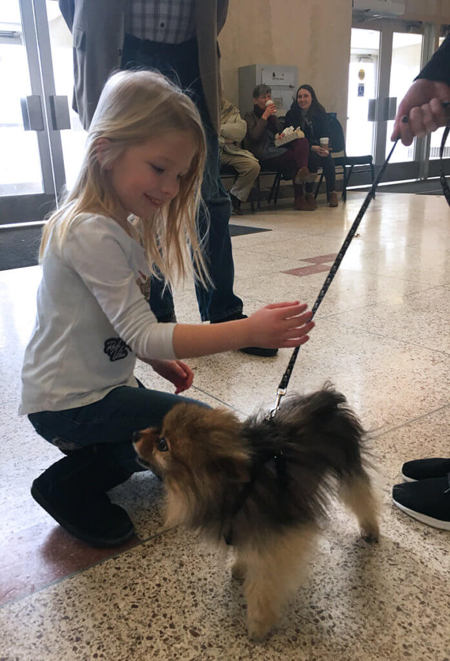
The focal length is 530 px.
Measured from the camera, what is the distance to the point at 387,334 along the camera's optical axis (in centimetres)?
229

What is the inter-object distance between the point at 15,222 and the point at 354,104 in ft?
19.4

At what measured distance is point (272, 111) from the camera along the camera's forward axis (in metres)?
6.20

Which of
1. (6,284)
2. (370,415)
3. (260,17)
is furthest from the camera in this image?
(260,17)

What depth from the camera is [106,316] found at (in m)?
1.15

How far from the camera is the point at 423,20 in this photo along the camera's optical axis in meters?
9.09

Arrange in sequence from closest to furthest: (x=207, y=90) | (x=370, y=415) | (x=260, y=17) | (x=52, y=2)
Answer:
(x=370, y=415) < (x=207, y=90) < (x=52, y=2) < (x=260, y=17)

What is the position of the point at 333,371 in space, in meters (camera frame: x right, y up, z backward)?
(0.39, -0.15, -1.94)

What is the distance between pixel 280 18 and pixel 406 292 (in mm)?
5777

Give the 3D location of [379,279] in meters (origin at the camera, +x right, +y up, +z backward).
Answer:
(0.93, 0.31, -3.21)

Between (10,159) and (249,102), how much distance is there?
3.00 metres

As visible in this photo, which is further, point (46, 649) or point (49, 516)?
point (49, 516)

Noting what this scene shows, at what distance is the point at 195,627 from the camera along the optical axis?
93 cm

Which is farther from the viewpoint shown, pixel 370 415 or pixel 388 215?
pixel 388 215

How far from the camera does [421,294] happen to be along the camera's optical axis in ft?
9.45

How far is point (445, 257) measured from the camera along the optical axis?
372 centimetres

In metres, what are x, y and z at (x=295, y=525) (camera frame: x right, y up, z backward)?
(0.12, -0.32, -0.89)

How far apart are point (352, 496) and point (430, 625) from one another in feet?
0.81

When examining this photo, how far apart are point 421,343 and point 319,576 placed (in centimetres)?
136

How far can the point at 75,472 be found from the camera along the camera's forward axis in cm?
120

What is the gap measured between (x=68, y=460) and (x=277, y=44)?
7335 mm

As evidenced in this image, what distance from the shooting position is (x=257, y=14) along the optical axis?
22.6ft

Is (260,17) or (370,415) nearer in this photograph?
(370,415)
